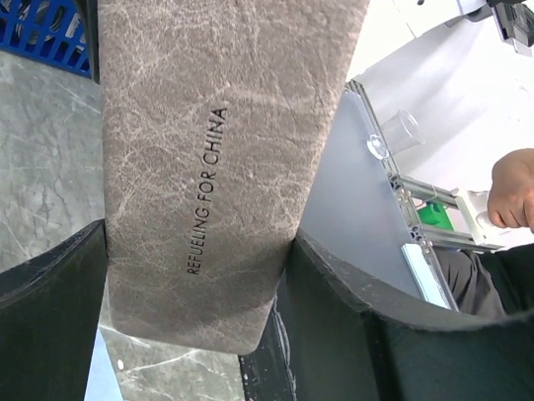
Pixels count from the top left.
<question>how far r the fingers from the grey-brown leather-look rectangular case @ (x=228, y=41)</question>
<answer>around 0.078 m</answer>
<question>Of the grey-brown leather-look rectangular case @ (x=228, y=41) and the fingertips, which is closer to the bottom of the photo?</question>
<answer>the fingertips</answer>
